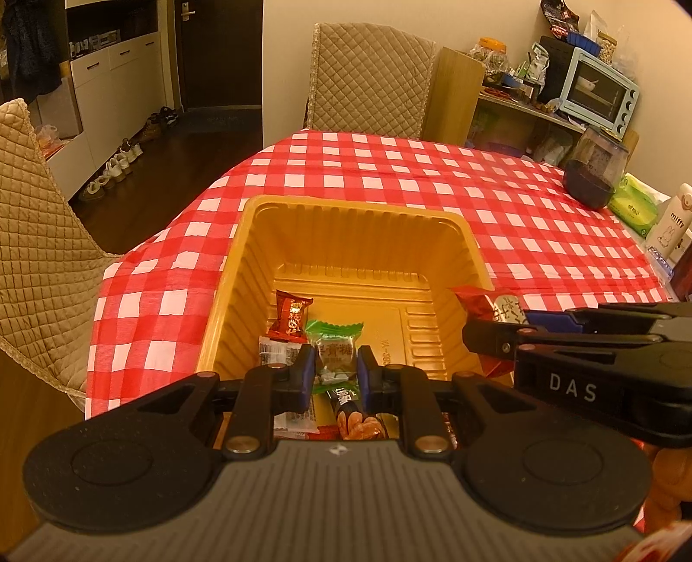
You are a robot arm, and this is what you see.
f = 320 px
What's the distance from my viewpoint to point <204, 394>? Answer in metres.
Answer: 0.080 m
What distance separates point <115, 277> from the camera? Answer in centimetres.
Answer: 30.6 cm
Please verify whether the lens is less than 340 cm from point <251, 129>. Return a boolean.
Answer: true
